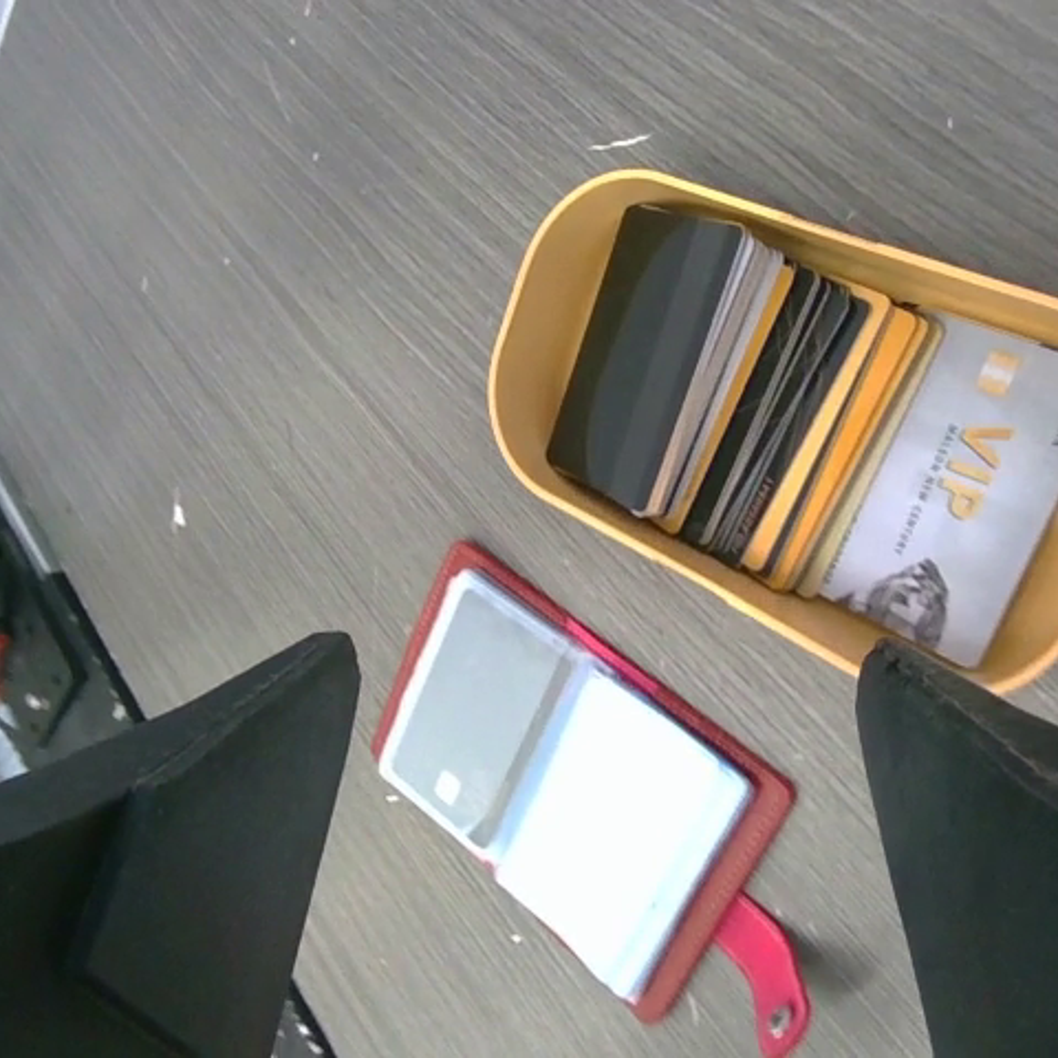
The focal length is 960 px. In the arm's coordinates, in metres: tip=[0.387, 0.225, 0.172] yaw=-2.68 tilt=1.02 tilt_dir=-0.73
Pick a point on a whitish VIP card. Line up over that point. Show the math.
Whitish VIP card: at (990, 439)
Where the gripper would land: (881, 617)
Gap right in the image ≈ 0.034 m
Gap up in the image ≈ 0.048 m
Image right, in the arm's axes = (cos(yaw), sin(yaw)) = (cos(-2.68), sin(-2.68)) = (-0.895, -0.445)
Image up, in the arm's axes = (-sin(yaw), cos(yaw)) = (0.445, -0.895)
Move = gap right × image right + gap up × image up = 0.034 × (-0.895, -0.445) + 0.048 × (0.445, -0.895) = (-0.009, -0.058) m
New position = tip + move = (0.387, 0.225) + (-0.009, -0.058) = (0.378, 0.167) m
Length of the move = √((-0.009)² + (-0.058)²) = 0.059 m
Lined up to begin with (within 0.02 m)? 0.059 ≥ 0.02, so no
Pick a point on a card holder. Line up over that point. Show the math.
Card holder: at (724, 924)
Where the gripper would land: (881, 617)
Gap right in the image ≈ -0.055 m
Gap up in the image ≈ -0.101 m
Image right, in the arm's axes = (cos(yaw), sin(yaw)) = (cos(-2.68), sin(-2.68)) = (-0.895, -0.445)
Image up, in the arm's axes = (-sin(yaw), cos(yaw)) = (0.445, -0.895)
Move = gap right × image right + gap up × image up = -0.055 × (-0.895, -0.445) + (-0.101) × (0.445, -0.895) = (0.004, 0.115) m
New position = tip + move = (0.387, 0.225) + (0.004, 0.115) = (0.391, 0.340) m
Length of the move = √(0.004² + 0.115²) = 0.115 m
Lined up to begin with (within 0.02 m)? 0.115 ≥ 0.02, so no
